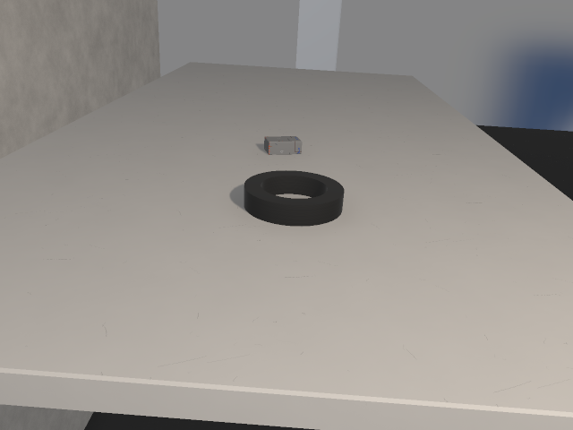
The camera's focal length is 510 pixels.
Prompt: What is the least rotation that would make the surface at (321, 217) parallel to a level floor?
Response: 90 degrees

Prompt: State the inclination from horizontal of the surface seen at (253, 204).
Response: 90 degrees

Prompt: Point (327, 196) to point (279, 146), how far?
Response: 238 mm

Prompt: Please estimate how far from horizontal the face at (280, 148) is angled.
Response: 90 degrees

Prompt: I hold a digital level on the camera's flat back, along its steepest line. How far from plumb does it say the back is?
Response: 23 degrees

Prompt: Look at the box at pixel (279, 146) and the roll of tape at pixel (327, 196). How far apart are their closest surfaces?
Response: 146 mm

